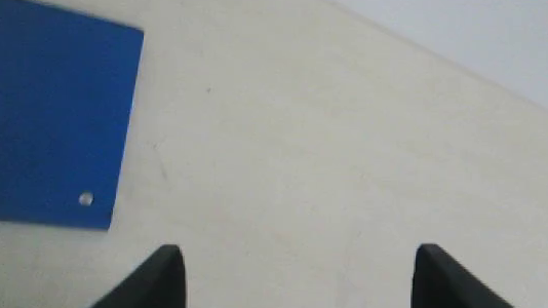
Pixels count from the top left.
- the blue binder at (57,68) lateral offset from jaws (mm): left: 167
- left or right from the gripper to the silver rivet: left
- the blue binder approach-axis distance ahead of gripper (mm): 247
